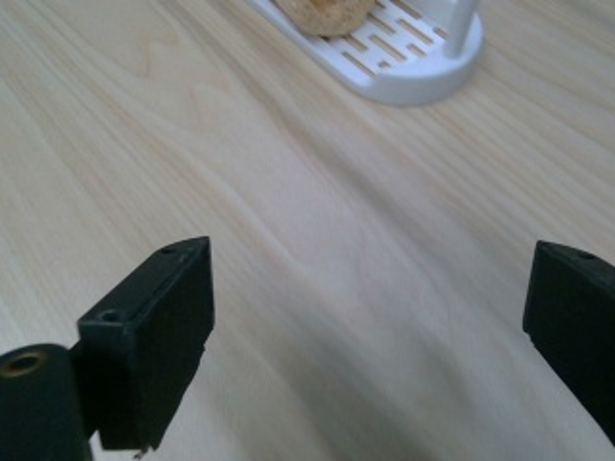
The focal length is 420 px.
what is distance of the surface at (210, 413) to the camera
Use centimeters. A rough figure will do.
13 cm
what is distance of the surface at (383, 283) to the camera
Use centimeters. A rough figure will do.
14 cm
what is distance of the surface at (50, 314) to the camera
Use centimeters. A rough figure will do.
14 cm
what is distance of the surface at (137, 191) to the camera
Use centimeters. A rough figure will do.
16 cm
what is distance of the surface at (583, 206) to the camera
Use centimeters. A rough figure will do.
15 cm
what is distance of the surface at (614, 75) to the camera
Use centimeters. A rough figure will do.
18 cm
